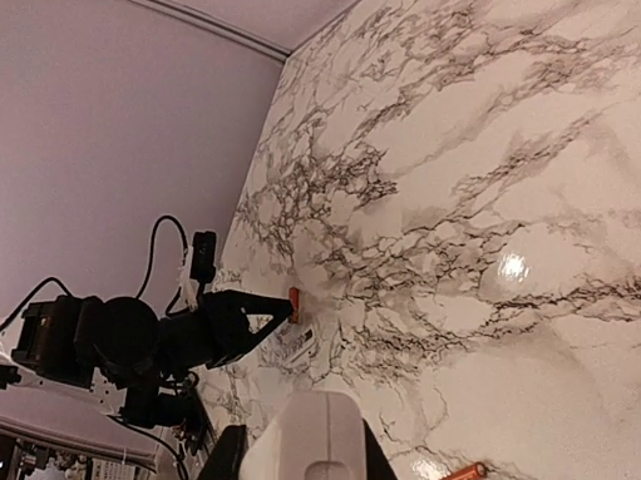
Is the orange battery located at (x=474, y=473) leftward or rightward of the gripper?

Right

After a 9 centimeters push forward along its pointing axis, is the end effector still shy of the orange battery located at (x=474, y=473)? Return a boolean.

False

wrist cam says up or down from the gripper axis for the orange battery located at (x=474, y=473)?

Down

